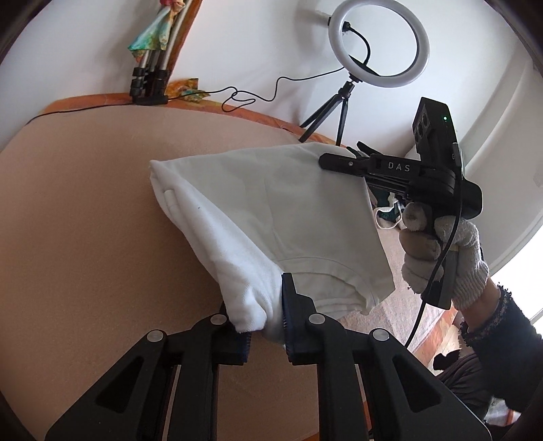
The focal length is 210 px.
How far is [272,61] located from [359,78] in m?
0.20

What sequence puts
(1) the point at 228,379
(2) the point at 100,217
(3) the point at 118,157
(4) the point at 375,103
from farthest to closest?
(4) the point at 375,103
(3) the point at 118,157
(2) the point at 100,217
(1) the point at 228,379

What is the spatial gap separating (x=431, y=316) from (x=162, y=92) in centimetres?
65.2

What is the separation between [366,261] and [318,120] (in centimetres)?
37.8

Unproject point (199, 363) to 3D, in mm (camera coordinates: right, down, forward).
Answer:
(-21, 43, 52)

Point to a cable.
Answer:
(253, 97)

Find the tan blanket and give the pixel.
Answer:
(85, 210)

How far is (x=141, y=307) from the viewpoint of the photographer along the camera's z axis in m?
0.12

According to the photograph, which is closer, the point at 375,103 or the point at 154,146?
the point at 154,146

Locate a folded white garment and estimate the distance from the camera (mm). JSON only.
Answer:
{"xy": [278, 210], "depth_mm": 176}

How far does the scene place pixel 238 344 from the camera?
67 mm

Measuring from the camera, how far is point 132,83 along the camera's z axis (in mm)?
261

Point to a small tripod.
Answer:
[377,44]

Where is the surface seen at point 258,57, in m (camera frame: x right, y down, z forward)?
(-0.020, -0.368, 0.349)

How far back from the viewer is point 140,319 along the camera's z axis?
117mm

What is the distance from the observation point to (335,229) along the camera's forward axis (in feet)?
0.57

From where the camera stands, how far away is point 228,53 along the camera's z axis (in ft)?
1.07

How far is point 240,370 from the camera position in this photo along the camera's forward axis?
0.400 ft

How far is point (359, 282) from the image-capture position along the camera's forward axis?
157 millimetres

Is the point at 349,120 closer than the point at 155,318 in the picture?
No

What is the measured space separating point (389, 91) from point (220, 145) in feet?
1.93
